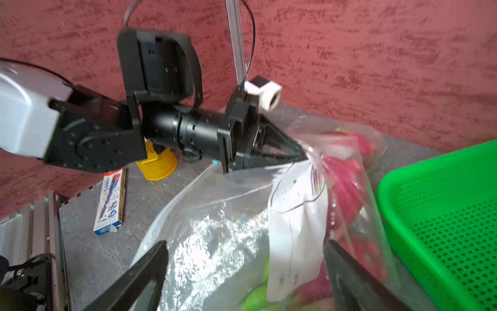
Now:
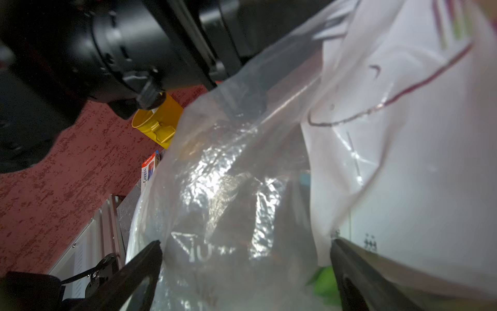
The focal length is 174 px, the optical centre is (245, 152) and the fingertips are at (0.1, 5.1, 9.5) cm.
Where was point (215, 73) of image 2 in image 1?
[231, 165]
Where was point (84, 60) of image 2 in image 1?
[166, 130]
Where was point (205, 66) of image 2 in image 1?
[227, 160]
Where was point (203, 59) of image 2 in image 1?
[227, 156]
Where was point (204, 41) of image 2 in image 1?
[231, 153]
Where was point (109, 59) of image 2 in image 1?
[181, 137]
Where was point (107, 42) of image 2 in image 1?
[185, 131]
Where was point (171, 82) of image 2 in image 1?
[206, 157]
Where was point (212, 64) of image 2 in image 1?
[230, 161]
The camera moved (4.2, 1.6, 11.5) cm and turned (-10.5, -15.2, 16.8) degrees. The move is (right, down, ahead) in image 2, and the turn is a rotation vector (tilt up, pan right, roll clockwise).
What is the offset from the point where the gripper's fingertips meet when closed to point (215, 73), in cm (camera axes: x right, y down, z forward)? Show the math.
Same point in image 1: (231, 165)
Lens distortion: small, but non-square pixels can throw off triangulation
Estimated depth ≈ 8.7 cm
Right of the camera ≈ -1.5 cm
Down from the camera ≈ -3.6 cm
Offset = (right, down, depth) − fingertips = (-1.5, -3.6, 8.7) − (0.1, 5.1, 9.5) = (-1.6, -8.7, -0.8) cm
If I closed now, would that point be between the fingertips? no
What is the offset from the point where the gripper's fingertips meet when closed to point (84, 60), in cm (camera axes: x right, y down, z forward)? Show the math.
Same point in image 1: (166, 130)
Lens distortion: small
Corrected for the turn = (166, 130) rotated by (10.5, 15.2, -16.8) degrees = (208, 116)
Parallax in x = 208 − 84 = 124 px
Pixels from centre = 208 − 245 = -37 px
Depth = (focal length × move right − pixels from centre × move ahead) / parallax = (174 × 4.2 − (-37) × 11.5) / 124 = (730.8 − (-425.5)) / 124 = 1156.3 / 124 = 9.3 cm
Right of the camera ≈ -8.7 cm
Down from the camera ≈ -4.6 cm
Offset = (right, down, depth) − fingertips = (-8.7, -4.6, 9.3) − (0.1, 5.1, 9.5) = (-8.8, -9.7, -0.2) cm
If I closed now, would that point be between the fingertips? no
